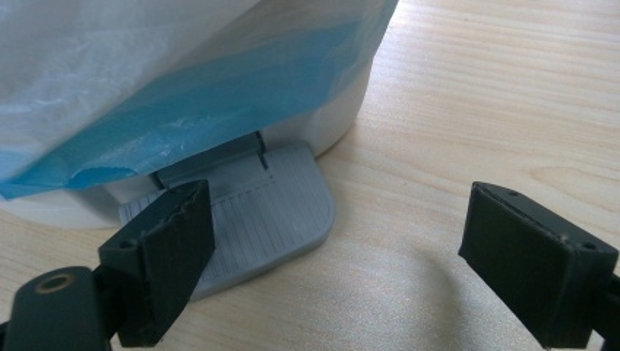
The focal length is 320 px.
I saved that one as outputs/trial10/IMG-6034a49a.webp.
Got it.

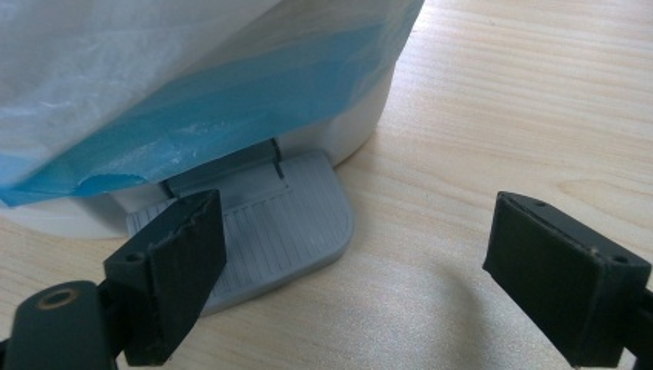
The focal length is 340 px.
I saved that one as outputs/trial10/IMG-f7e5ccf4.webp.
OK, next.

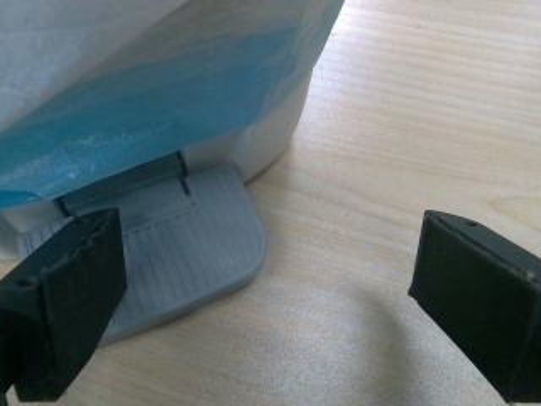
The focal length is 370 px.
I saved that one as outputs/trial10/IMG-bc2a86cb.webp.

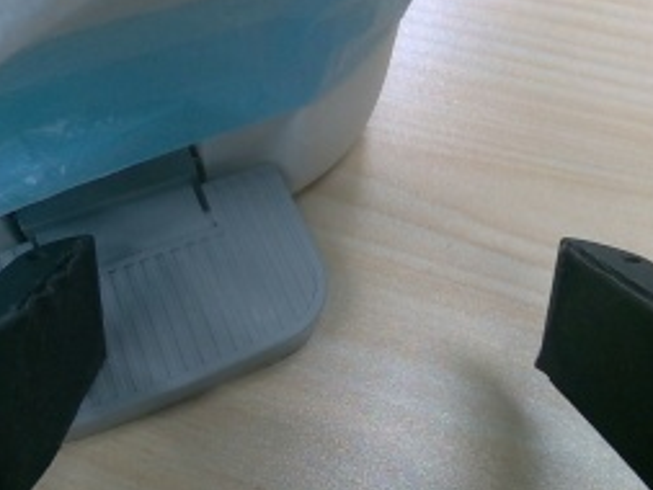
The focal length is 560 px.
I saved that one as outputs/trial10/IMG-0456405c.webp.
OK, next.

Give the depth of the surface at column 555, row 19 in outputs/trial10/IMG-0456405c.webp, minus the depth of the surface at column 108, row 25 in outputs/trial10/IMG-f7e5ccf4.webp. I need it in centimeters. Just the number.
13.1
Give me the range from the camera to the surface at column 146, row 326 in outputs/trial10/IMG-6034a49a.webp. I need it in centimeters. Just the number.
6.2
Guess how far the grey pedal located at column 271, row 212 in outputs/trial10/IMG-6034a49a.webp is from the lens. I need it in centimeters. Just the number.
11.3
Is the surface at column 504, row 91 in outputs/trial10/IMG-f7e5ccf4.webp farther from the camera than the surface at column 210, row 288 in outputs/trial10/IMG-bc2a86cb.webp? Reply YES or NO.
YES
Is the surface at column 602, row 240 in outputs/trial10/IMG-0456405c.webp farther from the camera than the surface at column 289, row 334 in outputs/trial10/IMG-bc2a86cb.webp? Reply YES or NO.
YES
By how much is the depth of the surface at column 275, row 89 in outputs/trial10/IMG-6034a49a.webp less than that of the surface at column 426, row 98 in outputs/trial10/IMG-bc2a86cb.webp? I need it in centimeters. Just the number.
7.9
